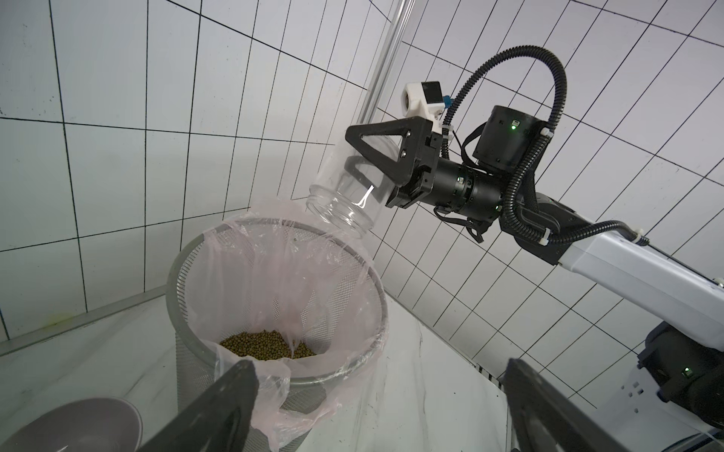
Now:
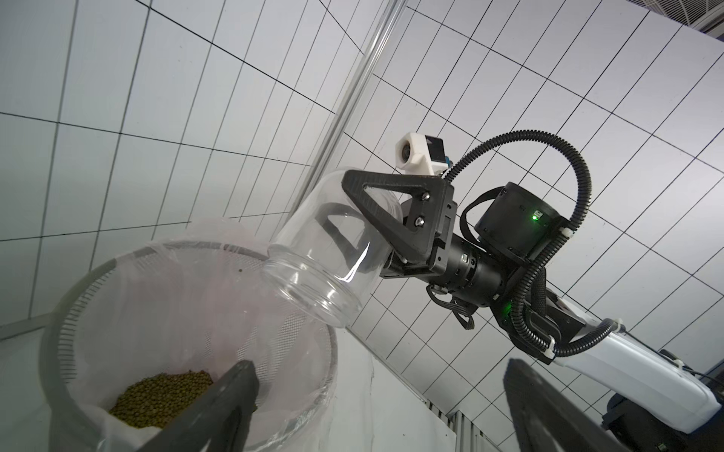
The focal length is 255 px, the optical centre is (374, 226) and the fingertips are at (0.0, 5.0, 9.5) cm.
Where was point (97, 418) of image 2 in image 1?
[212, 347]
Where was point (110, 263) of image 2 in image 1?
[200, 237]
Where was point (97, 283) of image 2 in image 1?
[193, 253]
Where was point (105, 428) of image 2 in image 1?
[218, 353]
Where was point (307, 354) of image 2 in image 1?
[360, 310]
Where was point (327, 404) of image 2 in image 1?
[381, 349]
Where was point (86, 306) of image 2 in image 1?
[190, 268]
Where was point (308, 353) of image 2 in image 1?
[361, 309]
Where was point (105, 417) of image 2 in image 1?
[216, 346]
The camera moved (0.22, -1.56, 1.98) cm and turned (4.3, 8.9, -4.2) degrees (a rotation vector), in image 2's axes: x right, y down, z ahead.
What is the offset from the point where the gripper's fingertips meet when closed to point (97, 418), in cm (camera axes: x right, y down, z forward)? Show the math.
Match in image 1: (212, 347)
Lens distortion: small
Without the rotation = (212, 347) rotated by (-4.3, -8.9, 4.2) degrees = (130, 373)
Parallax in y = 373 - 418 = -45 px
Pixels from centre = 373 - 226 = 147 px
Depth = (focal length * move down - pixels from centre * move ahead) / parallax = (255 * (-1.56) - 147 * 1.98) / (-45) = (-397.8 - 291.06) / (-45) = -688.86 / (-45) = 15.3 cm
Right of the camera ≈ -16.7 cm
Down from the camera ≈ 10.8 cm
Offset = (right, down, depth) - fingertips = (-16.7, 10.8, 15.3) - (0.0, 5.0, 9.5) = (-16.7, 5.8, 5.8) cm
Between the fingers? no
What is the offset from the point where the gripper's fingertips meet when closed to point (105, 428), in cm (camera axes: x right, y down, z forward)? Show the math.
Match in image 1: (218, 353)
Lens distortion: small
Without the rotation = (218, 353) rotated by (-4.3, -8.9, 4.2) degrees = (137, 380)
Parallax in y = 380 - 428 = -48 px
Pixels from centre = 380 - 226 = 154 px
Depth = (focal length * move down - pixels from centre * move ahead) / parallax = (255 * (-1.56) - 154 * 1.98) / (-48) = (-397.8 - 304.92) / (-48) = -702.72 / (-48) = 14.6 cm
Right of the camera ≈ -15.5 cm
Down from the camera ≈ 10.8 cm
Offset = (right, down, depth) - fingertips = (-15.5, 10.8, 14.6) - (0.0, 5.0, 9.5) = (-15.5, 5.8, 5.1) cm
Between the fingers? no
